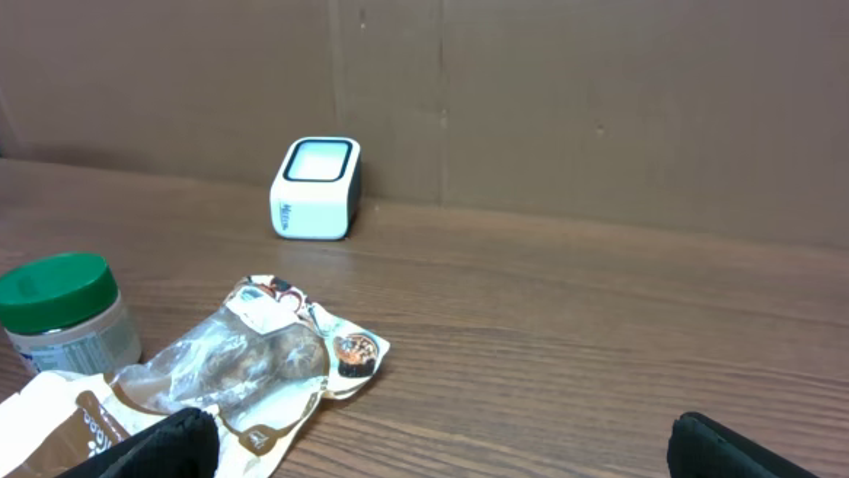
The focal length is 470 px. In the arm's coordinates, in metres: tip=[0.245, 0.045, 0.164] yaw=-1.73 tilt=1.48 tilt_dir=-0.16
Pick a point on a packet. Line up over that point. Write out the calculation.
Packet: pixel (273, 356)
Going straight down, the gripper lands: below the image
Offset right in the image: about -0.120 m
Offset up in the image: about 0.184 m
Image right, in the arm's axes = (cos(yaw), sin(yaw)) = (cos(-1.73), sin(-1.73)) = (-0.159, -0.987)
Image up, in the arm's axes = (-sin(yaw), cos(yaw)) = (0.987, -0.159)
Move = offset right * image right + offset up * image up = -0.120 * (-0.159, -0.987) + 0.184 * (0.987, -0.159) = (0.201, 0.089) m
New position = tip + move = (0.245, 0.045) + (0.201, 0.089) = (0.446, 0.134) m
Length of the move = sqrt(0.201^2 + 0.089^2) = 0.220 m
Already lined up (within 0.02 m)? 0.220 >= 0.02, so no
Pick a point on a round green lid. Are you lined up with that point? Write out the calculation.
Round green lid: pixel (50, 293)
Going straight down, the gripper lands: below the image
Offset right in the image: about -0.253 m
Offset up in the image: about 0.181 m
Image right, in the arm's axes = (cos(yaw), sin(yaw)) = (cos(-1.73), sin(-1.73)) = (-0.159, -0.987)
Image up, in the arm's axes = (-sin(yaw), cos(yaw)) = (0.987, -0.159)
Move = offset right * image right + offset up * image up = -0.253 * (-0.159, -0.987) + 0.181 * (0.987, -0.159) = (0.219, 0.221) m
New position = tip + move = (0.245, 0.045) + (0.219, 0.221) = (0.464, 0.266) m
Length of the move = sqrt(0.219^2 + 0.221^2) = 0.311 m
Lined up (within 0.02 m)? 0.311 >= 0.02, so no
